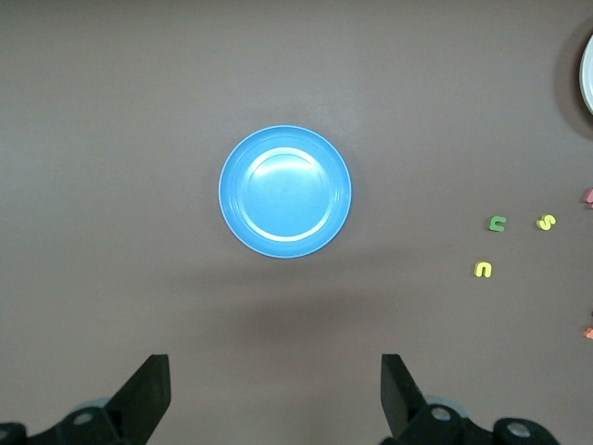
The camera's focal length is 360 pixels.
Estimate how far from the lens the blue plate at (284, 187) is. Use centimetres. Roughly is fine. Format: JSON
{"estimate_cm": 55}
Looking through the wrist camera, do I go up or down to face the blue plate head-on? Format: JSON
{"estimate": "up"}
